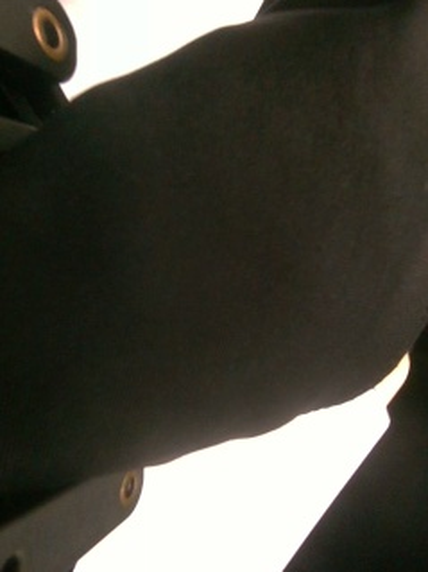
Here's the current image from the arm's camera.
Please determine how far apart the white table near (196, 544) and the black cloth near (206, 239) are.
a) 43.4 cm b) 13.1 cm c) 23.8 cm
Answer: a)
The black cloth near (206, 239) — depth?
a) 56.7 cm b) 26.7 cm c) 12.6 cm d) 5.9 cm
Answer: d)
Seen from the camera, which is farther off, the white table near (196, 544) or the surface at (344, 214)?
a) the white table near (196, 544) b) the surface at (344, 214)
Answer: a)
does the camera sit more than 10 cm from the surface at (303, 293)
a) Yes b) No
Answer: b)
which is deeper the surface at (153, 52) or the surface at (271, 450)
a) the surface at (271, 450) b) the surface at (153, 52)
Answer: a)
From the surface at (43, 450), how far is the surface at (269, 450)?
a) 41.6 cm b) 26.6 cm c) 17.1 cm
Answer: a)
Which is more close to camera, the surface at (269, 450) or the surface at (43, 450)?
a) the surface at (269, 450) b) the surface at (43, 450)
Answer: b)
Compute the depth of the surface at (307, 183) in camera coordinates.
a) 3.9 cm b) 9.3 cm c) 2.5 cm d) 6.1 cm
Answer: d)
